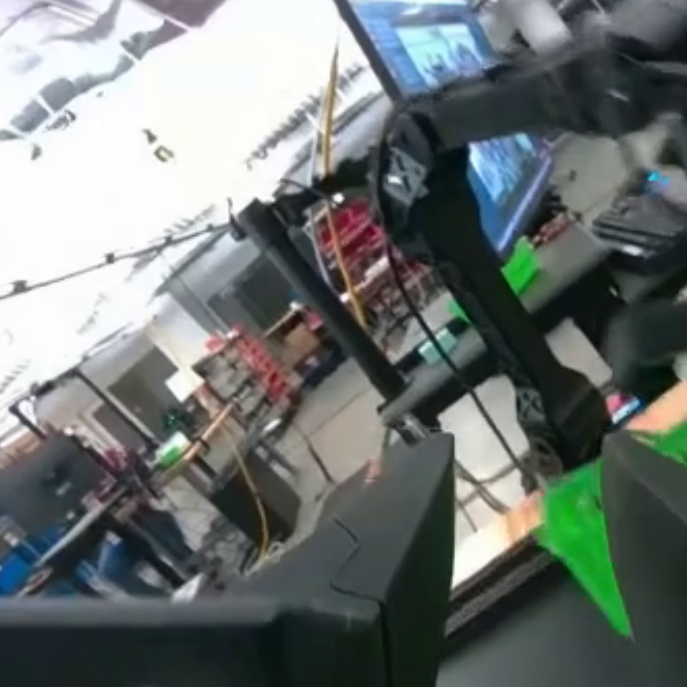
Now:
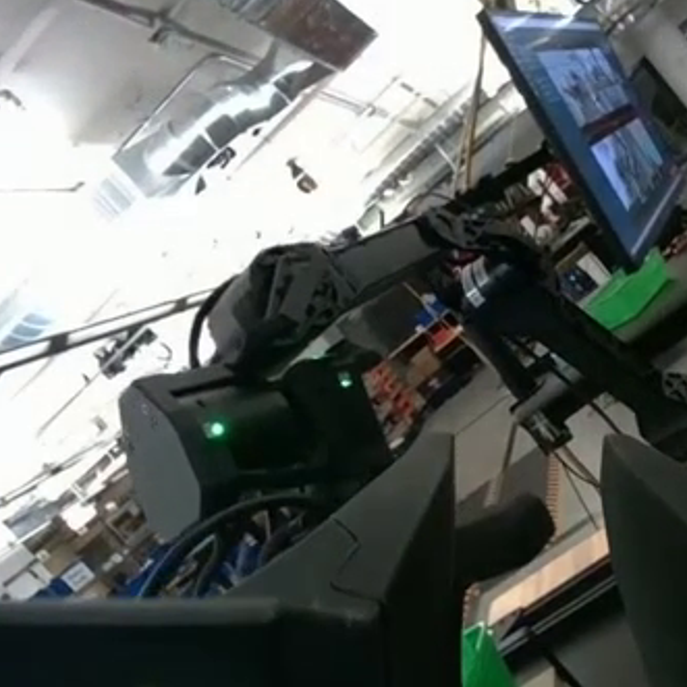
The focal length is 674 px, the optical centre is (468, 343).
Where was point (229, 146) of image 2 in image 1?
[68, 109]
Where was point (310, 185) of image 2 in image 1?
[167, 154]
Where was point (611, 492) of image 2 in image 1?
on the gripper
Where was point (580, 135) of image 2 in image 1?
hidden
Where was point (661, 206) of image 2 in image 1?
[529, 194]
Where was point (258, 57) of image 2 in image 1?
[97, 10]
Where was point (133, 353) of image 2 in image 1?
out of view
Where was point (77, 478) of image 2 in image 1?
out of view
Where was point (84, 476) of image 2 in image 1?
out of view
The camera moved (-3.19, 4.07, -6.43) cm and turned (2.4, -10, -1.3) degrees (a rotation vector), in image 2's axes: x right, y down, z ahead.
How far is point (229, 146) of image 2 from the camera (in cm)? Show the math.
Match in image 1: (68, 109)
Lens distortion: small
Without the rotation = (68, 109) rotated by (-2.4, 10, 1.3) degrees = (222, 151)
Parallax in x = 222 − 229 = -7 px, too small to triangulate
Estimated depth ≈ 378.8 cm
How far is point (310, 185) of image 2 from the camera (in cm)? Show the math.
Match in image 1: (167, 154)
Lens distortion: small
Without the rotation = (167, 154) rotated by (-2.4, 10, 1.3) degrees = (305, 189)
Parallax in x = 305 − 310 = -5 px, too small to triangulate
Estimated depth ≈ 457.0 cm
